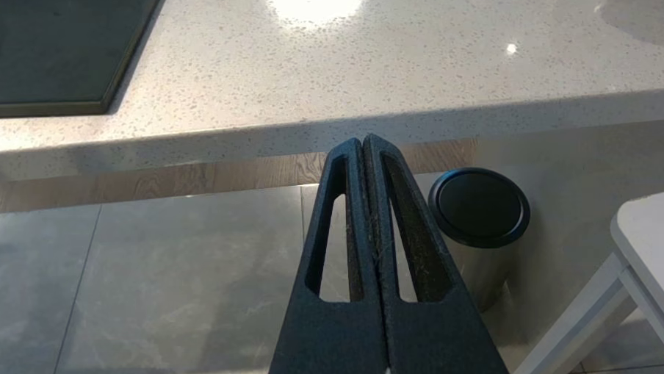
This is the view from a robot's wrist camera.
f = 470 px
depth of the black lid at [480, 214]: 94.1 cm.
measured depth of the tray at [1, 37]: 47.5 cm.
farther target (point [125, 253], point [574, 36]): Point [125, 253].
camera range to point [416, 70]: 42.0 cm.
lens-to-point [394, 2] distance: 48.6 cm.
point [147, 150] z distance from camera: 39.1 cm.
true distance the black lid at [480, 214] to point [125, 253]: 90.3 cm.
